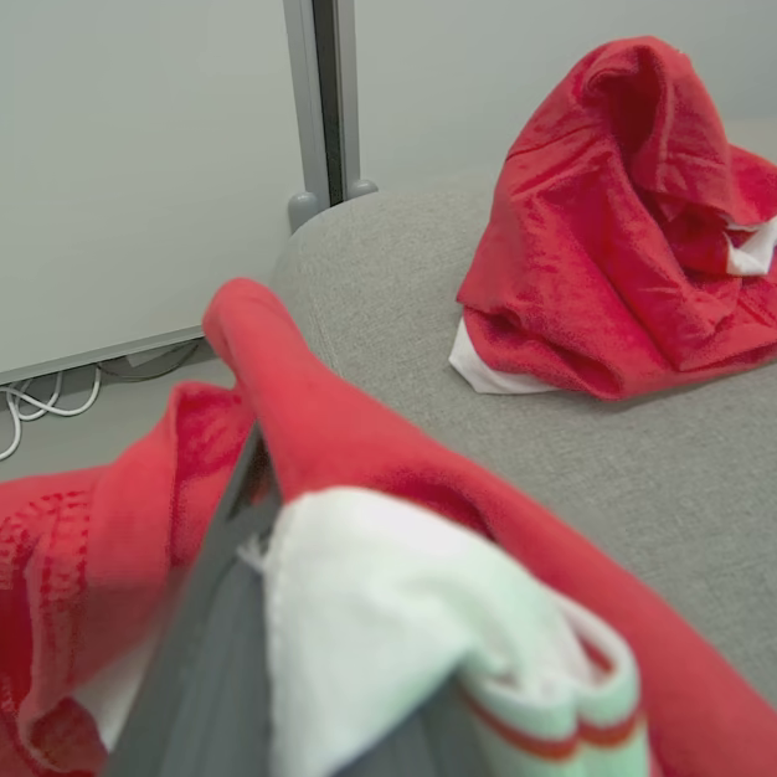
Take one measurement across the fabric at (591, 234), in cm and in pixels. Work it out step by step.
Actual span ≈ 14.0 cm
Opposite edges: (510, 149), (724, 374)
Span in pixels = sqrt((724 - 510)^2 + (374 - 149)^2) = 311 px
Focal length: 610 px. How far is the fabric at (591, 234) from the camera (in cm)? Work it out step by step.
Distance = focal length * actual span / span in pixels = 610 * 14.0 / 311 = 27.5 cm
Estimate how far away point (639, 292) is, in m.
0.257
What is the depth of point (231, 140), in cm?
70.5
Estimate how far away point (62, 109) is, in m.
0.644
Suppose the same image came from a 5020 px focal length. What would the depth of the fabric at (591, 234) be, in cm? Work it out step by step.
Distance = focal length * actual span / span in pixels = 5020 * 14.0 / 311 = 226.0 cm
